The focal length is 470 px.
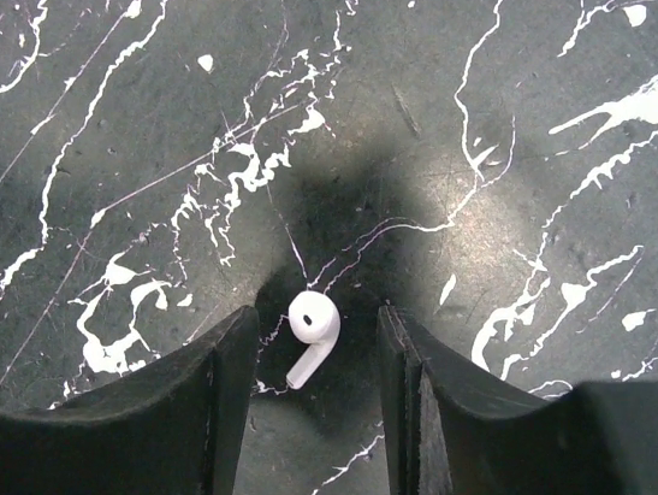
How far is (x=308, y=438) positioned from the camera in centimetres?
16.1

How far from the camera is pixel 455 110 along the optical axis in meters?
0.142

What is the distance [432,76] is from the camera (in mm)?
141

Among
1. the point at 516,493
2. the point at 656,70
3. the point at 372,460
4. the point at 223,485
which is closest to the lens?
the point at 516,493

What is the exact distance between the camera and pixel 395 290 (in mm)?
151

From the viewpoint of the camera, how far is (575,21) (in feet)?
0.443

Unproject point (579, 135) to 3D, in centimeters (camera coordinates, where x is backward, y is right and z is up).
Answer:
(-13.9, 7.5, 3.3)

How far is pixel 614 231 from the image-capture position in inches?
5.59

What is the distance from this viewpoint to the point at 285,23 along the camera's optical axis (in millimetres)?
143

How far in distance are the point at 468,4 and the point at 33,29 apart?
13.3cm

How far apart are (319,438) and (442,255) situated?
75mm

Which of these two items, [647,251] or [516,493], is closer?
[516,493]

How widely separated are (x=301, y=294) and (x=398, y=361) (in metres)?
0.056

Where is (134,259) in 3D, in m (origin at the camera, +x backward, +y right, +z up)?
(-0.158, -0.064, -0.004)

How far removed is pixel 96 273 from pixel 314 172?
81 mm

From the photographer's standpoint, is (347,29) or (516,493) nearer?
(516,493)

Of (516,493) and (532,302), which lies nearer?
(516,493)

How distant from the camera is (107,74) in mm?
150

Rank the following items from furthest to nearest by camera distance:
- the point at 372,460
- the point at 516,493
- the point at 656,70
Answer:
the point at 372,460, the point at 656,70, the point at 516,493

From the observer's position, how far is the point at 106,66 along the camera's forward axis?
0.150 m

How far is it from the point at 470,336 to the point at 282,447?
0.075 m

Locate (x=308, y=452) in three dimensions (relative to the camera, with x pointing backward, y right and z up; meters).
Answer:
(-0.162, -0.007, -0.071)

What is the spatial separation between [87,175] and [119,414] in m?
0.117
